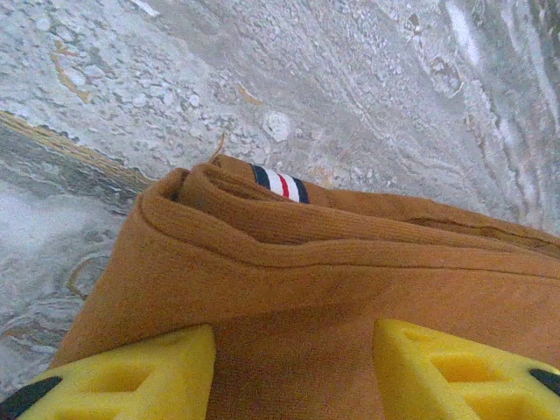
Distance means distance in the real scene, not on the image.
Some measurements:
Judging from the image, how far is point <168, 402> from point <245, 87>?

My estimate is 3.6 in.

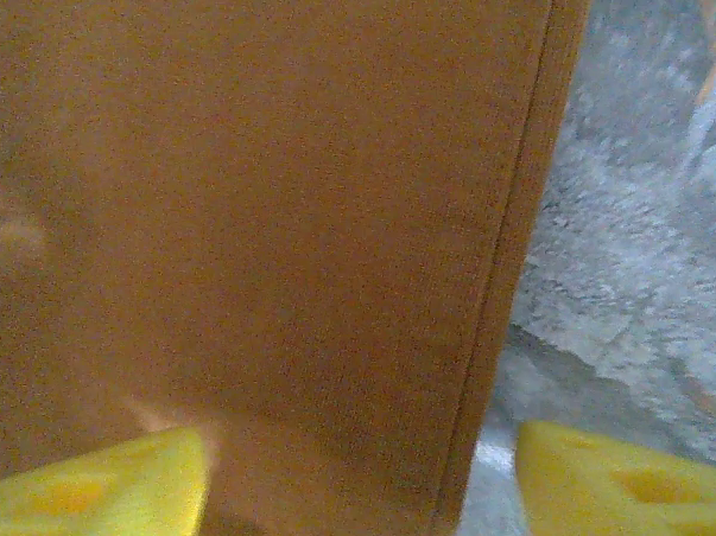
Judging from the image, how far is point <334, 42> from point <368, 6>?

My estimate is 0.4 in.

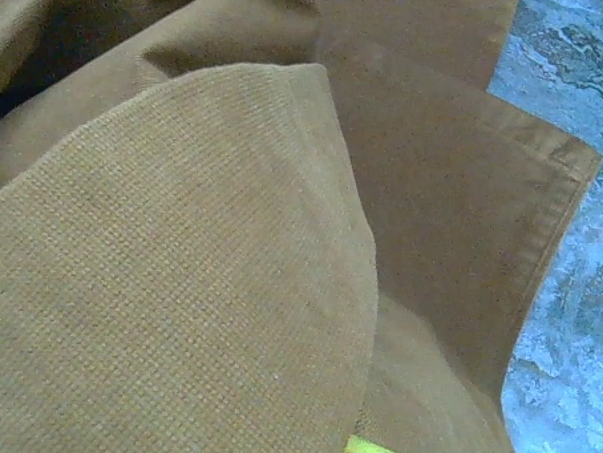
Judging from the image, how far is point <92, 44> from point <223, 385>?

My estimate is 6.3 in.

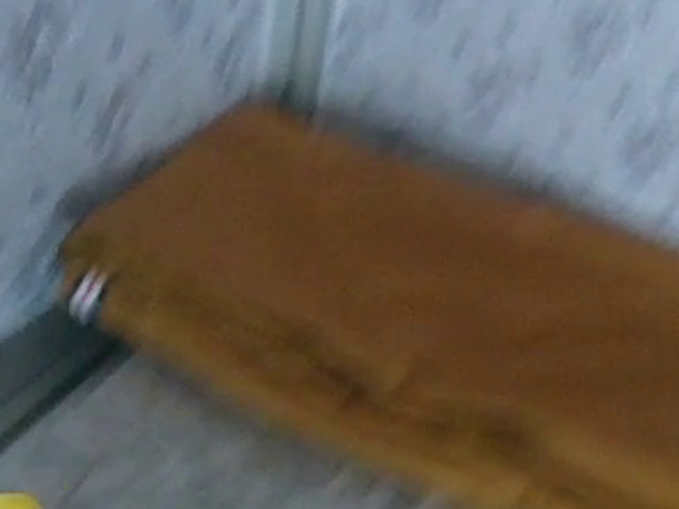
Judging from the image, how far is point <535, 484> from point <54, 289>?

My estimate is 11.3 in.

